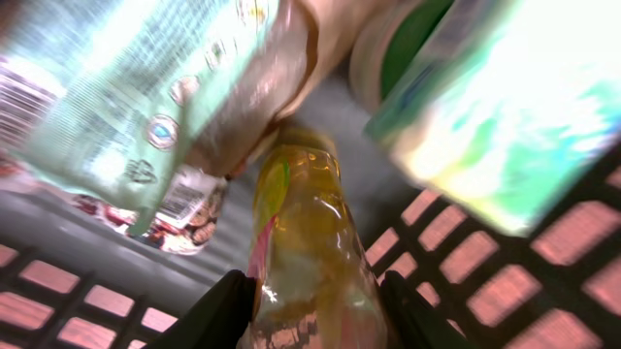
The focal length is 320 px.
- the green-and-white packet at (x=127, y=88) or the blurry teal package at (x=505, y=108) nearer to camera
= blurry teal package
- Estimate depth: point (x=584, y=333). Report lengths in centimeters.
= 10.2
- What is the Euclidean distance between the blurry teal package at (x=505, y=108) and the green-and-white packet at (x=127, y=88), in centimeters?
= 11.7
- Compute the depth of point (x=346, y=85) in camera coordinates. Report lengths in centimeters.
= 17.5
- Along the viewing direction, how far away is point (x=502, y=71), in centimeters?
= 7.1
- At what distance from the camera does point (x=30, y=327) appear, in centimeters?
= 16.2
